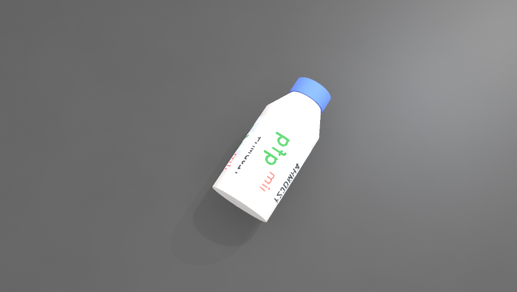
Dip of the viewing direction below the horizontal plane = 75°
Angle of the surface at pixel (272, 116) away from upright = 57°
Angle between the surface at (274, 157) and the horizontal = 13°
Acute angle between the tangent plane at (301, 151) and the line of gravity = 37°
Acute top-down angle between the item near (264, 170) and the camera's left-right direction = 58°
